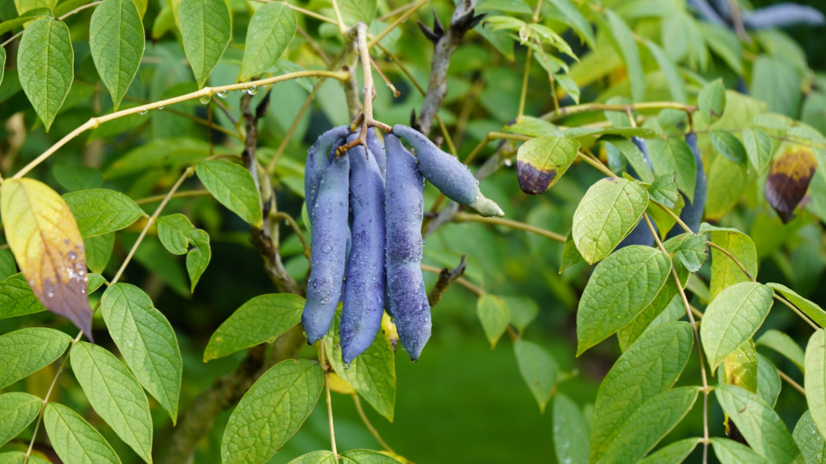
### What is the maximum extent of the blue seed pod at (406, 248)?
~98mm

### Could a parallel gripper set to 110mm close around the hanging fruit cluster at (374, 233)? Yes or no?
Yes

### How long is the thin branch at (167, 102) in actual size?
~160mm

### Can I get the width of the blue seed pod at (406, 248)?
~16mm

### Estimate the camera's range to the green leaf at (145, 343).
~485mm

